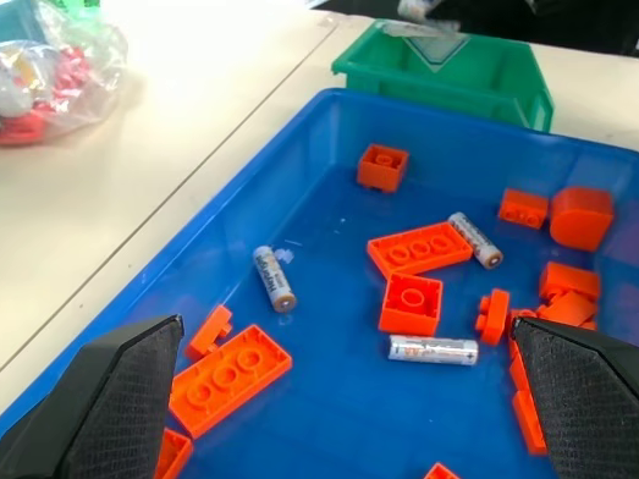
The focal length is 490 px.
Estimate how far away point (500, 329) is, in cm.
26.3
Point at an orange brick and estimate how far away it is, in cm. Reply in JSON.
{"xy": [522, 208], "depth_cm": 33.5}
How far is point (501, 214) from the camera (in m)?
0.342
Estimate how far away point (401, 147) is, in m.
0.364
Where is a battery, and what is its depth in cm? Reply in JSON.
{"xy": [488, 253], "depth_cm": 30.2}
